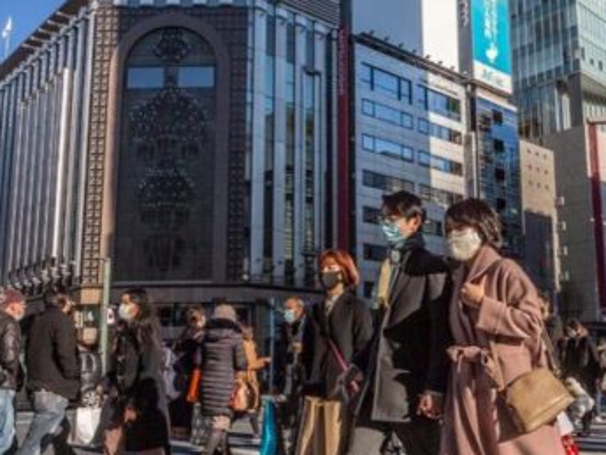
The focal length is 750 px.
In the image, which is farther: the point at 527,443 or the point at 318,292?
the point at 318,292

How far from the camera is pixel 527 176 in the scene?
235 ft

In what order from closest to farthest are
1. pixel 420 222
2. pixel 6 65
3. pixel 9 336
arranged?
pixel 420 222 → pixel 9 336 → pixel 6 65

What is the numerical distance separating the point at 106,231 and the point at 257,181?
9.60 m

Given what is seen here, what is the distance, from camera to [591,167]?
73.1m

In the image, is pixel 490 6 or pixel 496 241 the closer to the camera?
pixel 496 241

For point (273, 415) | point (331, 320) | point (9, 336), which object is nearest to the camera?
point (331, 320)

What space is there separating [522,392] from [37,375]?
4213mm

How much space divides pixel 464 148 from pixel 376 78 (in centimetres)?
1038

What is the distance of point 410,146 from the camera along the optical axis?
5673 centimetres

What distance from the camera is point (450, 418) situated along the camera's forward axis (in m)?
3.02

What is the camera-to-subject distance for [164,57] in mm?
50115

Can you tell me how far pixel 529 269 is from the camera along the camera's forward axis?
7013 centimetres

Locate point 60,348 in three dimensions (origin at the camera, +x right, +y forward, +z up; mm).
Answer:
(-1816, 5928, -922)

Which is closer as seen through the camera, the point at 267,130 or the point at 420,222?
the point at 420,222

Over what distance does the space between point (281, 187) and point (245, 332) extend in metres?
39.8

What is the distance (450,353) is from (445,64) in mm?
64866

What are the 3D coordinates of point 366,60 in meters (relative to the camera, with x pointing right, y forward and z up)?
(4.73, 55.83, 12.35)

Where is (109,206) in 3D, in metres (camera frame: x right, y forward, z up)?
(-11.71, 47.99, 1.26)

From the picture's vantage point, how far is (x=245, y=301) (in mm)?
45241

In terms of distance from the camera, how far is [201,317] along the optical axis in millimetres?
8966

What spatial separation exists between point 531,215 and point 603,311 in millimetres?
15210

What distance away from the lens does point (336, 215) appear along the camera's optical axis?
5099 cm
